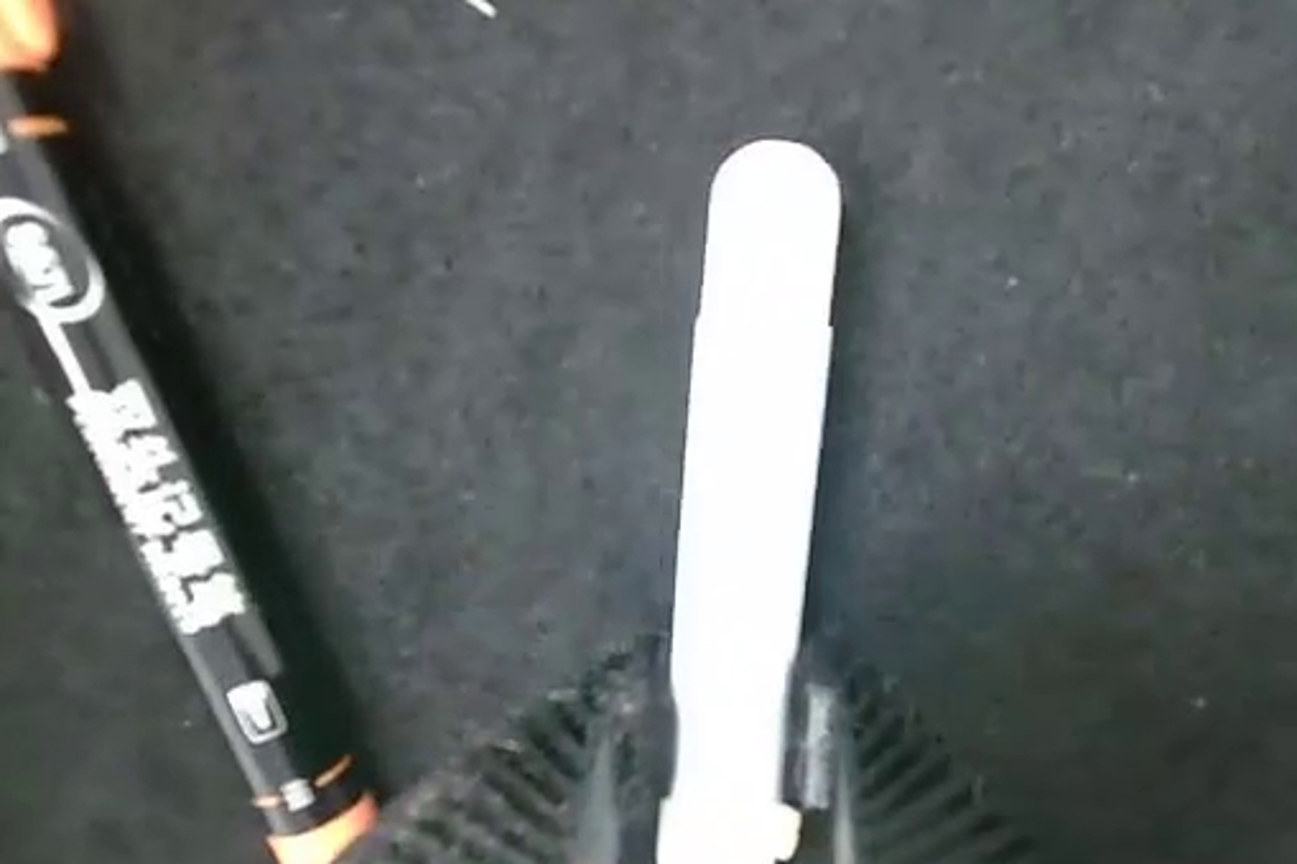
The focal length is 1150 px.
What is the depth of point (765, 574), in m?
0.124
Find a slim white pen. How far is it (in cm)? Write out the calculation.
Location: (755, 454)
Opposite edges: (670, 638), (797, 647)
Span in the image = √((797 − 670)² + (647 − 638)²) = 127 px
True span ≈ 1.4 cm
Depth = focal length × true span / span in the image = 1150 × 1.4 / 127 = 12.7 cm
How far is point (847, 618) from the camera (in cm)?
12.5
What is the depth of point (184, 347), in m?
0.124
